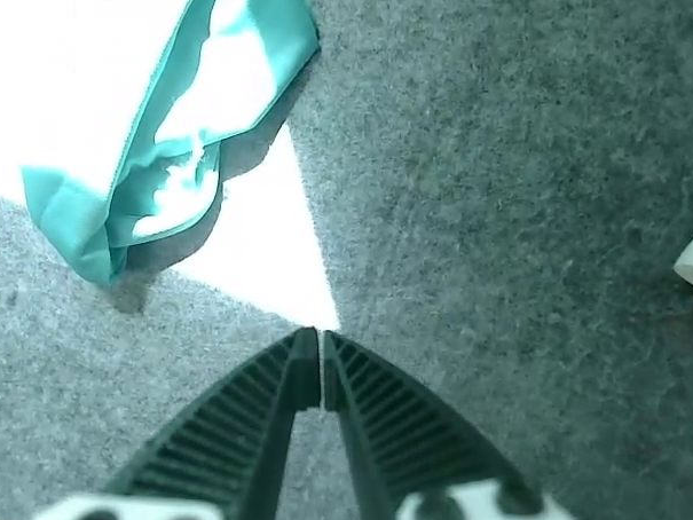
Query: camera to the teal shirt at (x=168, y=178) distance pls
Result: approximately 253 millimeters
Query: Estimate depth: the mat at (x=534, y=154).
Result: approximately 256 millimeters
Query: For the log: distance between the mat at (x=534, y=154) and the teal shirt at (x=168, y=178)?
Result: approximately 180 millimeters
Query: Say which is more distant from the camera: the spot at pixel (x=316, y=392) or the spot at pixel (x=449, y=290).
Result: the spot at pixel (x=449, y=290)
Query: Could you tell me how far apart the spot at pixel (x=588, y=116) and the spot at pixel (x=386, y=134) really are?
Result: approximately 99 millimeters
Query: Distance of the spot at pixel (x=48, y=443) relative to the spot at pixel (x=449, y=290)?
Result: approximately 230 millimeters
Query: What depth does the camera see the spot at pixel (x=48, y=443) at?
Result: approximately 281 millimeters
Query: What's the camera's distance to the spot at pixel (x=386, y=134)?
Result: approximately 262 millimeters
